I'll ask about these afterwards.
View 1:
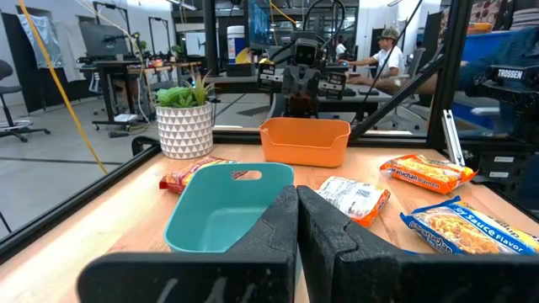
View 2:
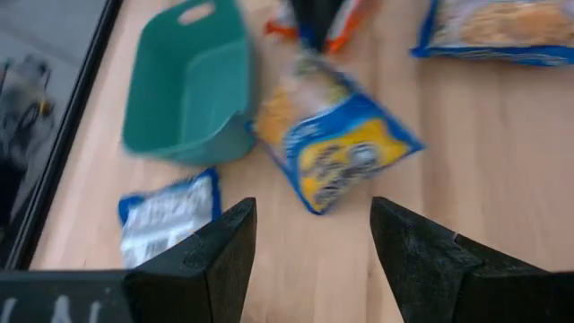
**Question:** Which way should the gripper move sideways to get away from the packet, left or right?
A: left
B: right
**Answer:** B

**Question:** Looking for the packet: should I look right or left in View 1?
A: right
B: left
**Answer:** A

